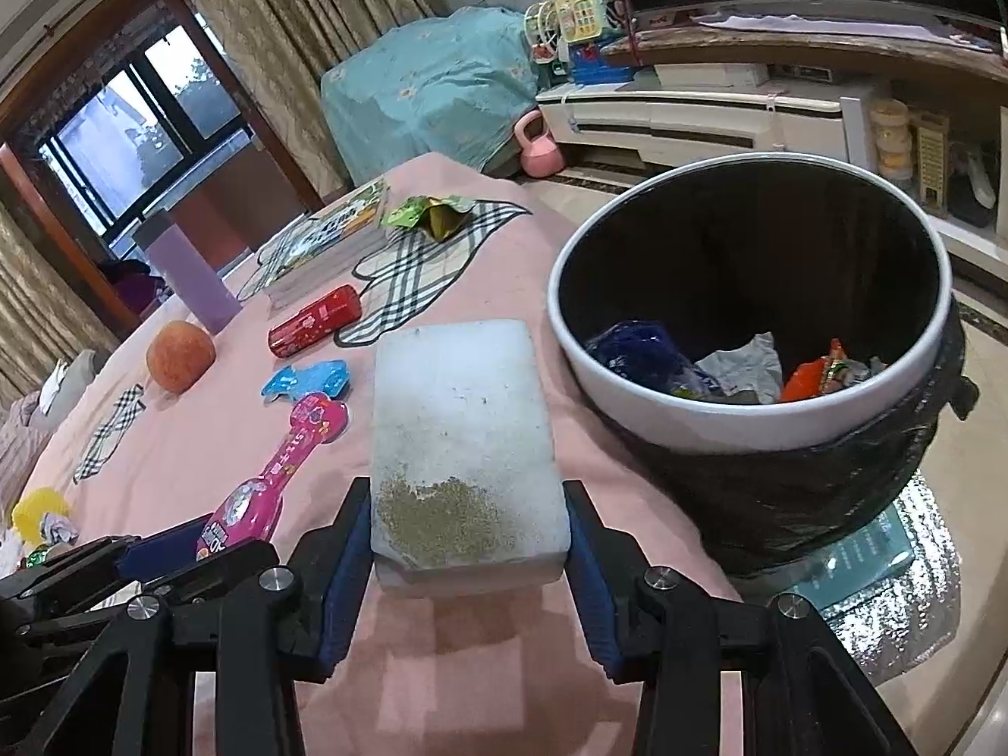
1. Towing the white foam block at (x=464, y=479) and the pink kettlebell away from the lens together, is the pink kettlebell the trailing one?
no
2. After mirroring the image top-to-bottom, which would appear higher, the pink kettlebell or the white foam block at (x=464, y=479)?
the white foam block
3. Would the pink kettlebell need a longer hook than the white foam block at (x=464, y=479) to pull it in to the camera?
yes
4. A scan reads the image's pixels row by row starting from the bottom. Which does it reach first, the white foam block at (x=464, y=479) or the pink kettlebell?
the white foam block
